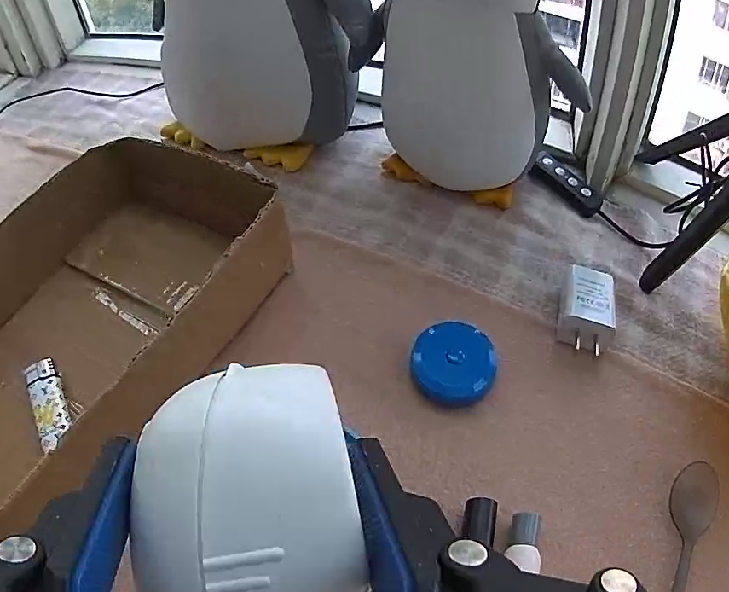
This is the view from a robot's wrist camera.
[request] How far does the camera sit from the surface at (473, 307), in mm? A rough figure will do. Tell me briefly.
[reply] Roughly 326 mm.
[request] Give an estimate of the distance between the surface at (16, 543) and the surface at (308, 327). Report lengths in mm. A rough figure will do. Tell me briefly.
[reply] I'd say 253 mm.
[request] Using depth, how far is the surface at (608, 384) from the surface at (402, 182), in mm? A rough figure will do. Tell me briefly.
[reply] Close to 213 mm.
